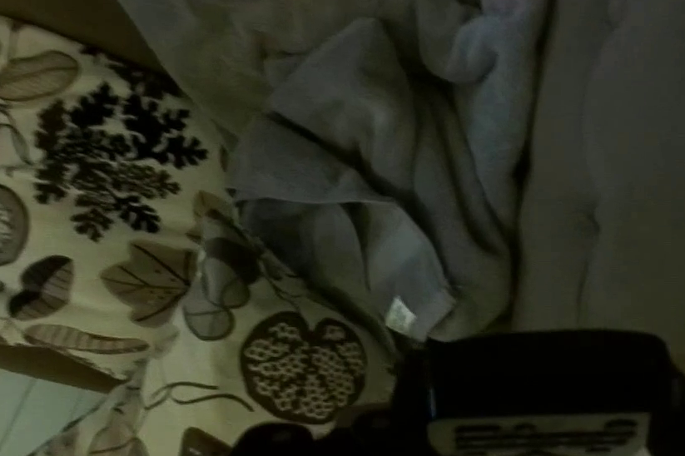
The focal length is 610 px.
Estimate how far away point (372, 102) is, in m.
0.52
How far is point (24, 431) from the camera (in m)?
1.29
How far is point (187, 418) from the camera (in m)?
0.54
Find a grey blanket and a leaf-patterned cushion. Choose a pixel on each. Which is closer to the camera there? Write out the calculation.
Grey blanket: at (374, 158), depth: about 53.6 cm
Leaf-patterned cushion: at (68, 275), depth: about 63.0 cm
Depths: 53.6 < 63.0
Closer to the camera: grey blanket
